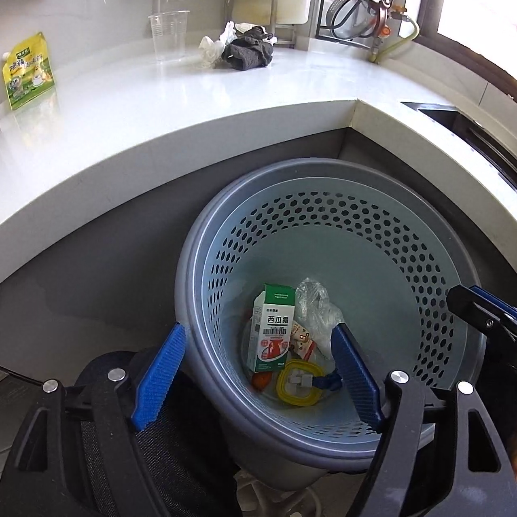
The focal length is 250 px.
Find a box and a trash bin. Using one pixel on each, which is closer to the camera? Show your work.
Box: at (273, 315), depth ≈ 35.2 cm
Trash bin: at (340, 223), depth ≈ 29.0 cm
Comparison: 29.0 < 35.2
Closer to the camera: trash bin
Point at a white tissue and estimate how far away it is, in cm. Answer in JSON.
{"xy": [212, 50], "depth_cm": 20.8}
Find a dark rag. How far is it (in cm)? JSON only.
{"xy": [248, 52], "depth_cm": 21.2}
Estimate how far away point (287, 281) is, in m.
0.372
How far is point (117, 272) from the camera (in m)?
0.179
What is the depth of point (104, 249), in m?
0.157
